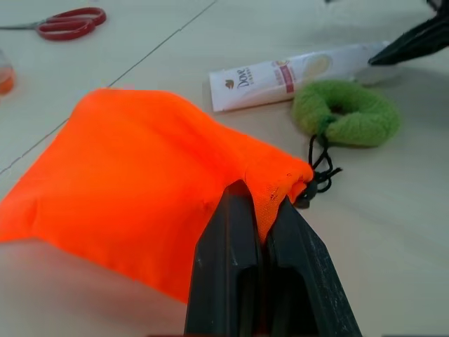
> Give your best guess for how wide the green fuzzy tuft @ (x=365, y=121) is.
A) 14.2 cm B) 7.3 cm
B) 7.3 cm
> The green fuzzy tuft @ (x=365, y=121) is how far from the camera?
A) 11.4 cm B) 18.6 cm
B) 18.6 cm
